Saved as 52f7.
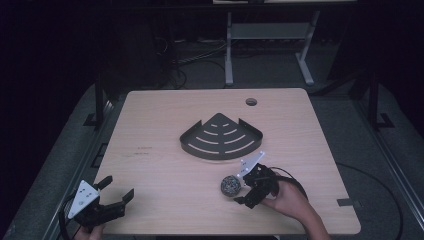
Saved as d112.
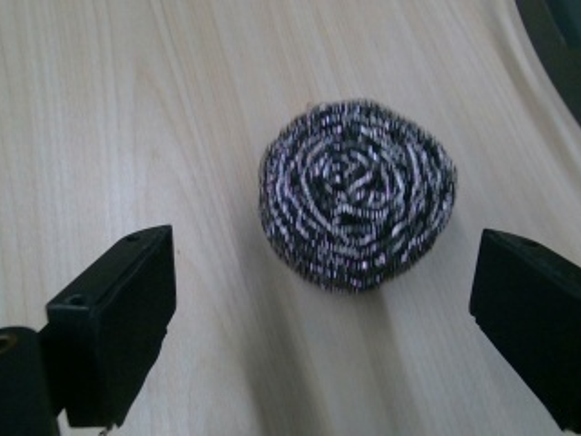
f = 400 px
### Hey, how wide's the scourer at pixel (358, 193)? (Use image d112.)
5.5cm

